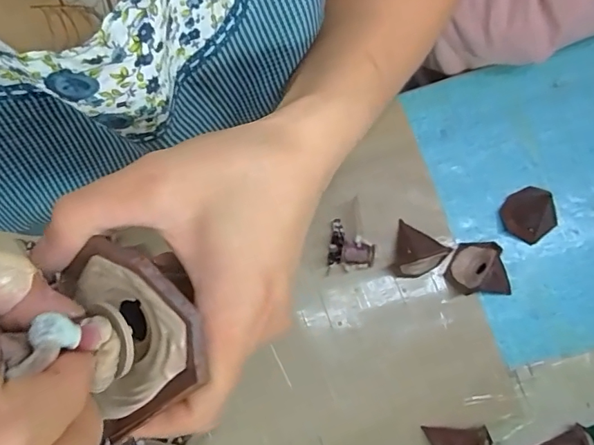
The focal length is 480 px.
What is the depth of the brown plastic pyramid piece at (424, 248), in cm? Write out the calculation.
Edges: (398, 221), (451, 251)
Real size ≈ 7.0 cm
Size in pixels = √((451 − 398)² + (251 − 221)²) = 61 px
Distance from the camera = focal length × real size / size in pixels = 480 × 7.0 / 61 = 55.1 cm
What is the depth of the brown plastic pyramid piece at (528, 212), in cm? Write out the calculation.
Edges: (530, 186), (530, 245)
Real size ≈ 6.8 cm
Size in pixels = 245 − 186 = 59 px
Distance from the camera = focal length × real size / size in pixels = 480 × 6.8 / 59 = 55.3 cm
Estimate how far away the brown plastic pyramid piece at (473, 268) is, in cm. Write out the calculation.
Edges: (443, 275), (507, 275)
Real size ≈ 7.2 cm
Size in pixels = 507 − 443 = 64 px
Distance from the camera = focal length × real size / size in pixels = 480 × 7.2 / 64 = 54.0 cm
